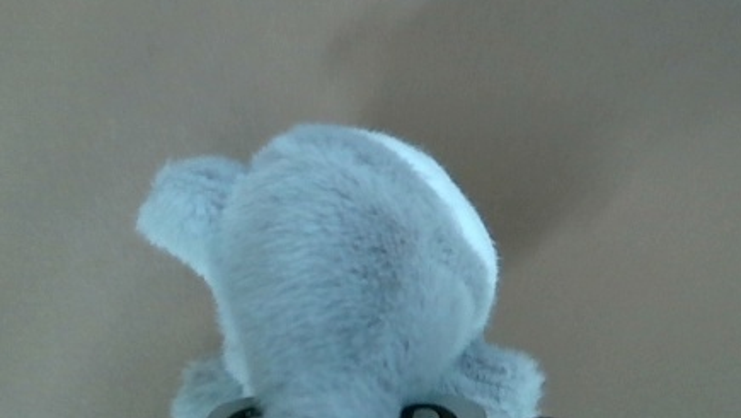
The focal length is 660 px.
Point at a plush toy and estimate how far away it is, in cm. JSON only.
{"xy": [344, 256], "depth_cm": 13.0}
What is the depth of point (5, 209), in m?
0.240
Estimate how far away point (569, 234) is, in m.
0.235
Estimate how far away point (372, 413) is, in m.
0.110
